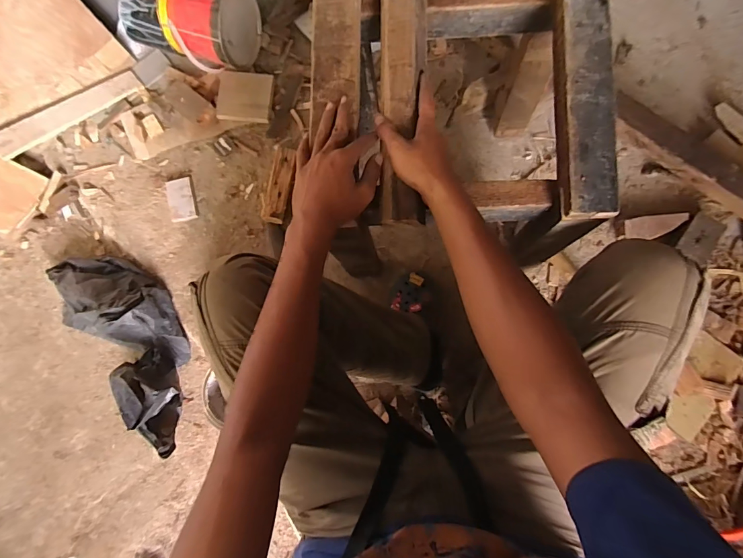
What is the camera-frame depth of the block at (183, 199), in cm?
89.7
